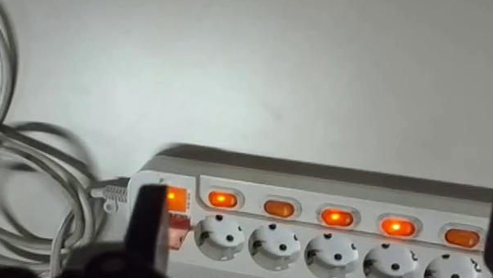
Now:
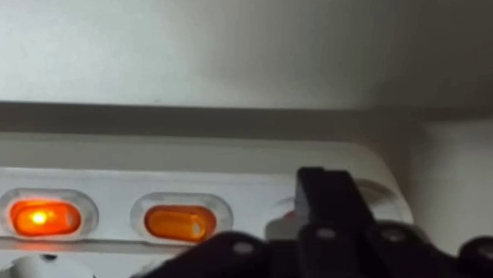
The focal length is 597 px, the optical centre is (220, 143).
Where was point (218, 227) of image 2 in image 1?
[480, 241]
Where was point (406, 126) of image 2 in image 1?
out of view
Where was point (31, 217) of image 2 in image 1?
[392, 226]
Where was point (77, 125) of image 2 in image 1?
[404, 186]
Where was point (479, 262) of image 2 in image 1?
on the gripper
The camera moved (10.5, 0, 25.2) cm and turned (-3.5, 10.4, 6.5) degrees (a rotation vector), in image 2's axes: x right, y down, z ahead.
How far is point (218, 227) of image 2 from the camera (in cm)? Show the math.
Match in image 1: (480, 241)
Lens distortion: small
With the camera's turn undone = (480, 241) rotated by (3.5, -10.4, -6.5) degrees = (365, 177)
Shift in x = 365 - 218 = 147 px
Pixels from centre = 365 - 220 = 145 px
Depth = (focal length * move right - pixels from centre * move ahead) / shift = (597 * 10.5 - 145 * 25.2) / 147 = (6268.5 - 3654) / 147 = 2614.5 / 147 = 17.8 cm
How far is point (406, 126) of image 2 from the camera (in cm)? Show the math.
Match in image 1: out of view, so can't triangulate
Estimated depth ≈ 20.3 cm
